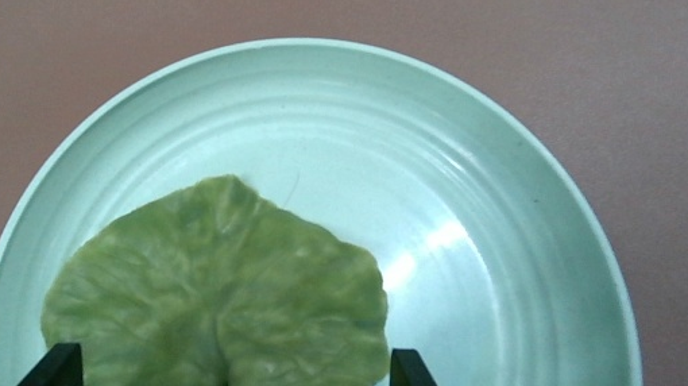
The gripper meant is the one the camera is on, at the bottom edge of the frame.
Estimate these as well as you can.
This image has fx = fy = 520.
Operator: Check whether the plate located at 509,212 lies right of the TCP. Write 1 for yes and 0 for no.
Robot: 1
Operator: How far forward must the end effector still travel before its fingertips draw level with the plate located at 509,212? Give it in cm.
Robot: 1.9 cm
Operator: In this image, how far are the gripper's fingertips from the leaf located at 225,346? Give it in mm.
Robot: 10 mm
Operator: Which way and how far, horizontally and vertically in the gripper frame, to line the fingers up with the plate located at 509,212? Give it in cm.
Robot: right 9.3 cm, up 4.8 cm
